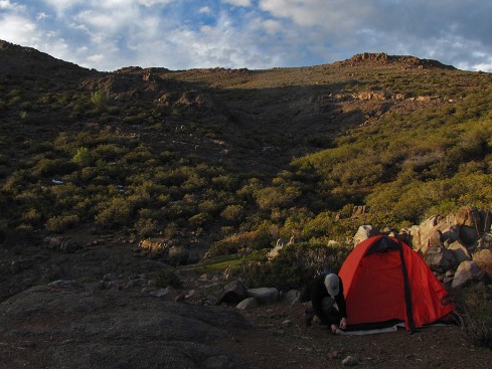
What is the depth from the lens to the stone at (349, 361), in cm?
513.7
